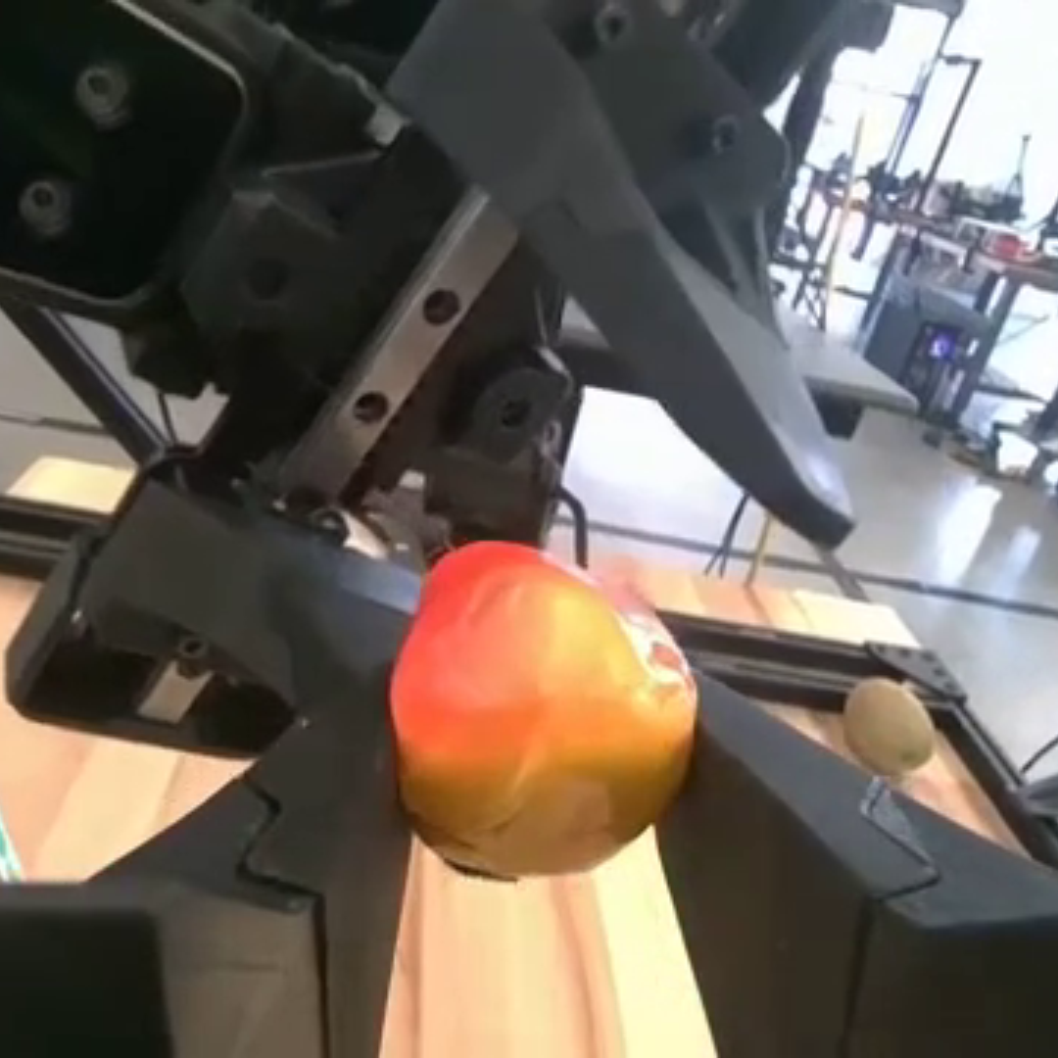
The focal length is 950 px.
To fit around the fruit located at (542, 689), the fingers should spread 2.8 cm.
Along the camera's viewing axis, the fruit located at (542, 689) is 8.4 cm out.
